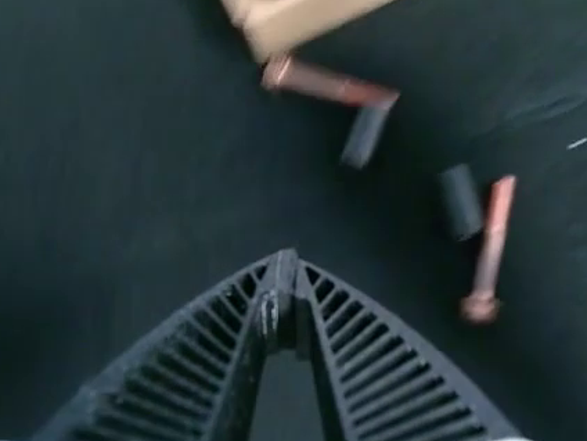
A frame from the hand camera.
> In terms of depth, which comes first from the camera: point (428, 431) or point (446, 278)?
Point (428, 431)
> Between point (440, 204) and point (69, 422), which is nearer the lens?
Point (69, 422)
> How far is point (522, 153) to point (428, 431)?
261 millimetres
